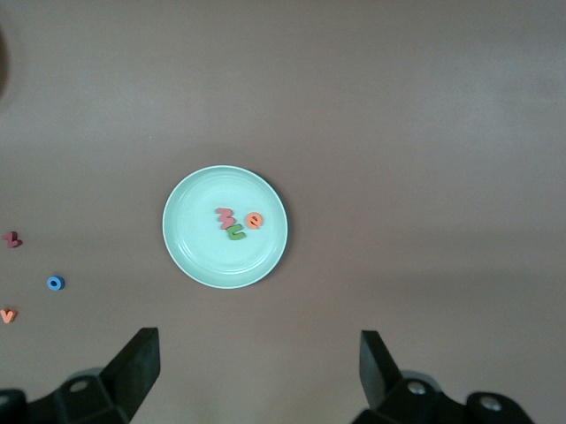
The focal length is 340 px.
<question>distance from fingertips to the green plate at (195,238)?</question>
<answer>The gap is 0.421 meters.</answer>
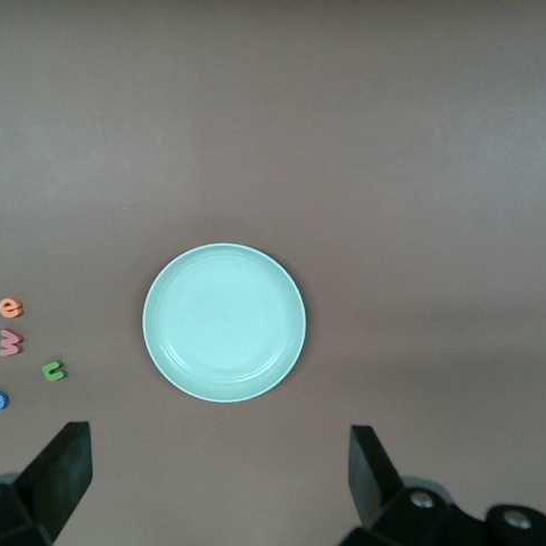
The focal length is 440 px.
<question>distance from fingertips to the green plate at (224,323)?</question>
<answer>The gap is 0.392 meters.</answer>
